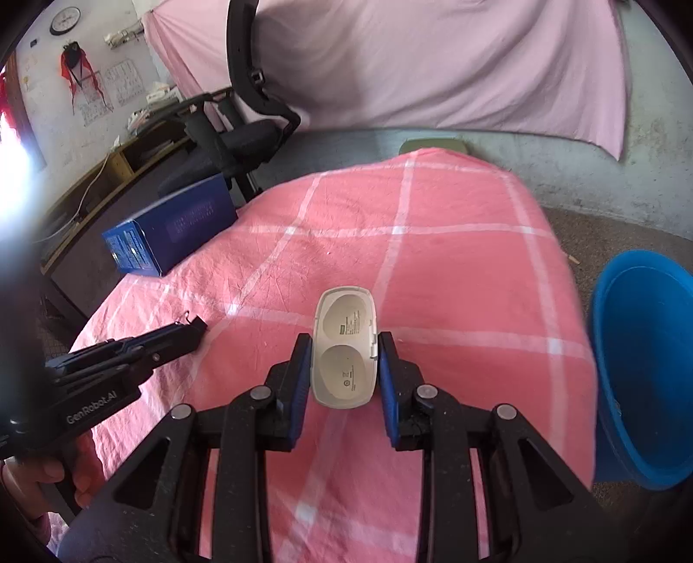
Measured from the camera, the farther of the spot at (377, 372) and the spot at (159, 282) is the spot at (159, 282).
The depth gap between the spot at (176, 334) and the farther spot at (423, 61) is 47.6 centimetres.
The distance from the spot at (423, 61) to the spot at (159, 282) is 92.3 centimetres.
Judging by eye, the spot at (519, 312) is 11.9 centimetres from the camera.
